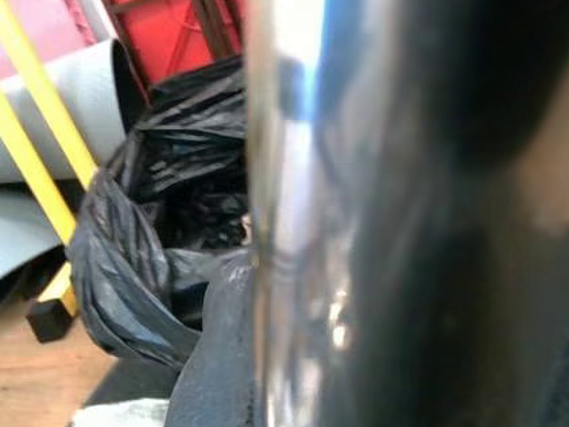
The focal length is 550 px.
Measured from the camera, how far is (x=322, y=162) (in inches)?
2.52

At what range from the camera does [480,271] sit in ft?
0.224

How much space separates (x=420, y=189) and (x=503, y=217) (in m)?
0.033

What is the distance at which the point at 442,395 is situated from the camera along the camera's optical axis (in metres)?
0.077

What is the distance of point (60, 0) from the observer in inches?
40.21

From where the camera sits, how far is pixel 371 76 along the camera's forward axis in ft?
0.271

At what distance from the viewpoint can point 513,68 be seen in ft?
0.265

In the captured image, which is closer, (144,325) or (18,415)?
(144,325)

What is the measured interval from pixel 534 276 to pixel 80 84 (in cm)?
96.6

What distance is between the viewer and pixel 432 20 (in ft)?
0.257

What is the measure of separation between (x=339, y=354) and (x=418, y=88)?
0.131 feet

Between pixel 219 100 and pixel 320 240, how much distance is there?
2.039 ft

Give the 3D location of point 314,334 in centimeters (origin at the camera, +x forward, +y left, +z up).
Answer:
(7.7, -0.4, -1.6)

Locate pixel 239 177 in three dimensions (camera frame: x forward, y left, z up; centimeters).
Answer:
(65.5, 5.5, 4.4)

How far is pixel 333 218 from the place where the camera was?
67 mm

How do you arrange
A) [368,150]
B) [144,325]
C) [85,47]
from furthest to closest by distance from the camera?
[85,47] → [144,325] → [368,150]

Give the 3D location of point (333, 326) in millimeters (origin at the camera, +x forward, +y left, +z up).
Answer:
(75, -6, -15)

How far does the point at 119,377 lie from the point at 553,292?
729 mm

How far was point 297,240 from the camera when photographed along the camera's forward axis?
2.75 inches

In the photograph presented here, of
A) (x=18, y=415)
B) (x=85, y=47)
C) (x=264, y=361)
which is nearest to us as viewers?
(x=264, y=361)

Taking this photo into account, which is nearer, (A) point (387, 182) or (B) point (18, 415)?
(A) point (387, 182)

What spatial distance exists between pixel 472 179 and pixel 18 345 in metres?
0.953
